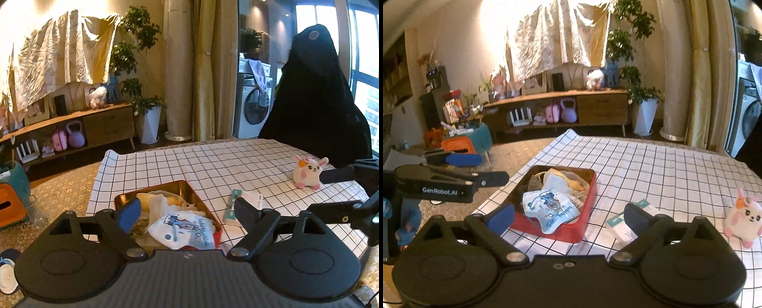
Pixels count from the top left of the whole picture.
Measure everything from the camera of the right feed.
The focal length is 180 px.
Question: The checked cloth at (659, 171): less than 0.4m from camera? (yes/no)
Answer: No.

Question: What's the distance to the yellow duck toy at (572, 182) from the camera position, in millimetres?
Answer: Looks like 448mm.

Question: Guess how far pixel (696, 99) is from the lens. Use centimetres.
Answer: Approximately 125.7cm.

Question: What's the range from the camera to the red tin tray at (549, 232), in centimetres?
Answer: I'd estimate 29.5cm.

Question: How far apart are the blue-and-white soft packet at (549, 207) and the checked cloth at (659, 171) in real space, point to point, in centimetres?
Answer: I get 35.7cm.

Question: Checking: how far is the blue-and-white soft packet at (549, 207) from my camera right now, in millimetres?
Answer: I'd estimate 341mm.

